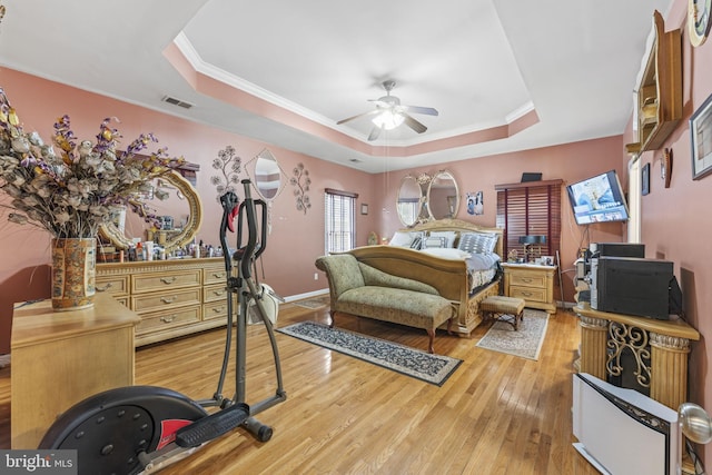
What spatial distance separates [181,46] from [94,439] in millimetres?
3112

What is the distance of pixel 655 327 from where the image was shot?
1490 mm

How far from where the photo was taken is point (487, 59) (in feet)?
9.66

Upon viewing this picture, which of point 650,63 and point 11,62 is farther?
point 11,62

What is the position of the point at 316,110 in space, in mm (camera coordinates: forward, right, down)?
(4262, -577, -1854)

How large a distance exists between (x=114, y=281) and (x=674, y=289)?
426 centimetres

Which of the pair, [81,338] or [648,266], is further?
[648,266]

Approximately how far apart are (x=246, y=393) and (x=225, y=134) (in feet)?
11.5

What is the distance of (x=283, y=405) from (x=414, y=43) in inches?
127

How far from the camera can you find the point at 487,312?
12.1 ft

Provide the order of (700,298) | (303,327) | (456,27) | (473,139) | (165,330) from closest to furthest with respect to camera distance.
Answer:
(700,298) < (456,27) < (165,330) < (303,327) < (473,139)

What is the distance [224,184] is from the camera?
4207mm

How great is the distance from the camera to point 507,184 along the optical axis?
5164 mm

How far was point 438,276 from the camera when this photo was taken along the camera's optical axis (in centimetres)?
345

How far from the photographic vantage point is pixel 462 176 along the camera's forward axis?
5766 millimetres

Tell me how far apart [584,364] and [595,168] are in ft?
12.9

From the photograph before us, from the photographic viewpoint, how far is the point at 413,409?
6.52ft

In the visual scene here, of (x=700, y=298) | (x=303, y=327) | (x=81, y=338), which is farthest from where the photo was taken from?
(x=303, y=327)

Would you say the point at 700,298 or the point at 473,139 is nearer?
the point at 700,298

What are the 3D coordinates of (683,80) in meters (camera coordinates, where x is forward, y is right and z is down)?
(1.62, 1.82, -0.87)

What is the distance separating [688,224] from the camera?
1584 millimetres

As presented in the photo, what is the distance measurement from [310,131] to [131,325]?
3.68 meters

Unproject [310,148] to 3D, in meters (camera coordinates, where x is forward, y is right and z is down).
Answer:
(5.00, -0.77, -1.53)
